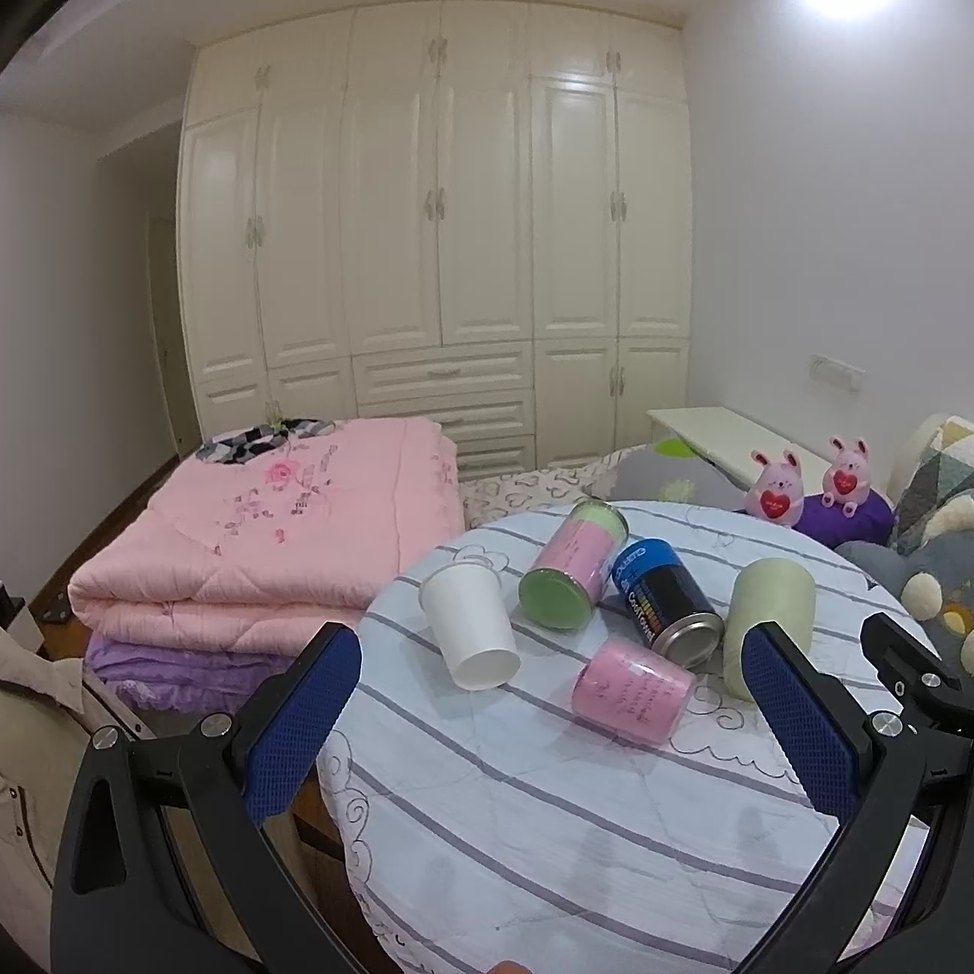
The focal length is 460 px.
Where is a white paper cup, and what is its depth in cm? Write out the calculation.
Position in the image: (460, 596)
Edges: (433, 635), (507, 615)
Span in the image = √((507 − 433)² + (635 − 615)²) = 77 px
Real span ≈ 5.8 cm
Depth = focal length × real span ÷ span in the image = 460 × 5.8 ÷ 77 = 34.6 cm
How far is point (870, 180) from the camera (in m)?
0.879
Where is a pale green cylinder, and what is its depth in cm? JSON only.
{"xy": [772, 590], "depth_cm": 32.9}
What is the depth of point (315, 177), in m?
1.387
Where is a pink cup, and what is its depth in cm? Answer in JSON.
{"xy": [631, 691], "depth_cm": 27.1}
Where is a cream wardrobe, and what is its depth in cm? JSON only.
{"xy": [435, 211], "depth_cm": 159.1}
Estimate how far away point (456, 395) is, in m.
1.941
